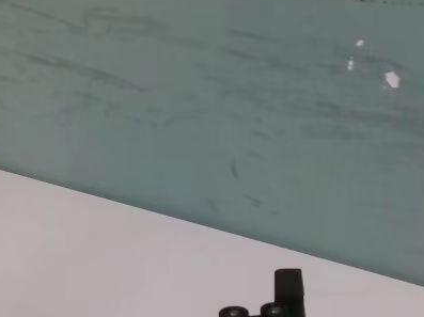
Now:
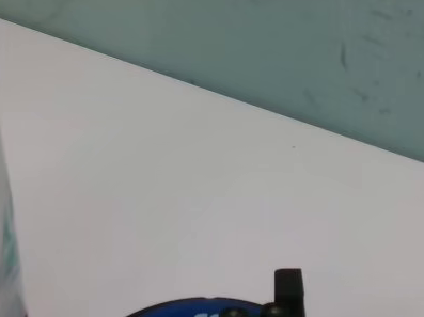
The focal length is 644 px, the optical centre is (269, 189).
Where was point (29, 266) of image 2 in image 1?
out of view
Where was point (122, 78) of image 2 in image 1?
[42, 198]
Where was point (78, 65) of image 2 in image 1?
[1, 189]
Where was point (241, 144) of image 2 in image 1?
[150, 251]
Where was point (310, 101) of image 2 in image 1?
[211, 208]
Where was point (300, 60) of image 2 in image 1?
[199, 173]
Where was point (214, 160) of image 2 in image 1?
[124, 268]
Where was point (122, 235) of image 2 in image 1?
out of view
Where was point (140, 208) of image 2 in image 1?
out of view
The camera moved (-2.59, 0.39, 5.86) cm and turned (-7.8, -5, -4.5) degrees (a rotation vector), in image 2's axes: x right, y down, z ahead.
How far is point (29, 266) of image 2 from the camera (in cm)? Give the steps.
In image 1: out of view, so can't triangulate
Estimated depth ≈ 26.7 cm
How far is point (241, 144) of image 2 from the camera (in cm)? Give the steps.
In image 1: (150, 251)
Lens distortion: small
With the camera's turn undone = (150, 251) rotated by (7.8, 5, 4.5) degrees = (207, 156)
Disparity in x = 207 - 241 = -34 px
Pixels from centre = 207 - 269 = -62 px
Depth = (focal length × move right - pixels from centre × move ahead) / disparity = (644 × (-2.59) - (-62) × 5.86) / (-34) = (-1667.96 - (-363.32)) / (-34) = -1304.64 / (-34) = 38.4 cm
